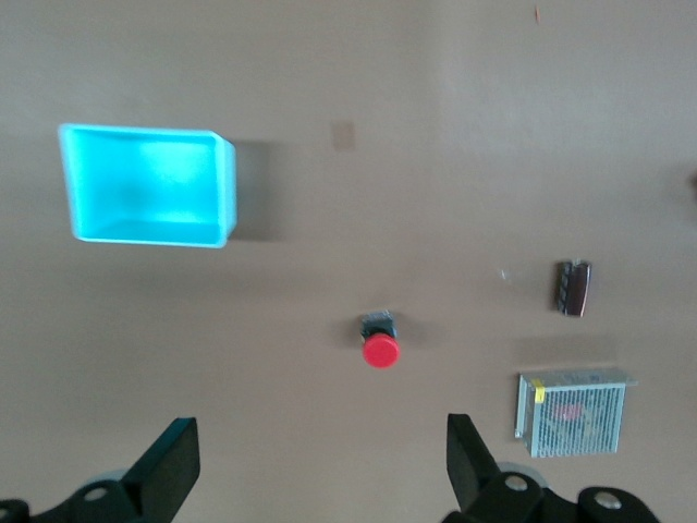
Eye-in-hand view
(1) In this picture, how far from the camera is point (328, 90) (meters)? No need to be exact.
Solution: 0.44 meters
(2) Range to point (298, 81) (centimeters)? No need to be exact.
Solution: 44 centimeters
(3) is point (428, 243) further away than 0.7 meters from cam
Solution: No
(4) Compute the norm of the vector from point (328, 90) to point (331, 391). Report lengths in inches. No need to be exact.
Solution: 14 inches
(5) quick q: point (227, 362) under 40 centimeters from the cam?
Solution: No
